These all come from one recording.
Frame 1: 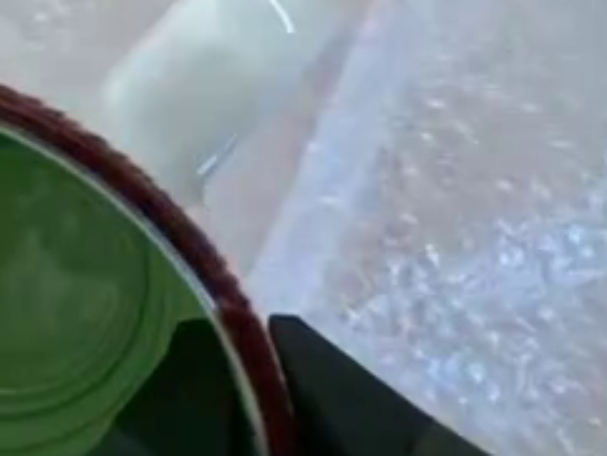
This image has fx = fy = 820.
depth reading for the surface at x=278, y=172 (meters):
0.256
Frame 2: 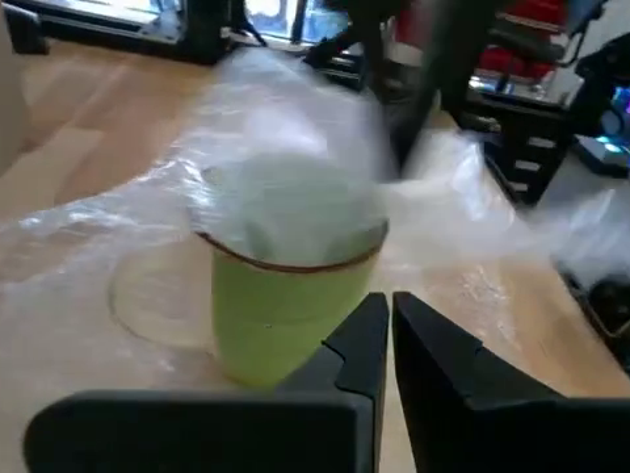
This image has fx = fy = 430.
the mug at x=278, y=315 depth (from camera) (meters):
0.171
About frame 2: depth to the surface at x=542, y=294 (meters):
0.333
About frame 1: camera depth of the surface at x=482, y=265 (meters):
0.256
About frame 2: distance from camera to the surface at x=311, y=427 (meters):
0.035
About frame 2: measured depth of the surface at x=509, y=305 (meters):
0.317
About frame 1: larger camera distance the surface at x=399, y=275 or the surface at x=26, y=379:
surface at x=399, y=275
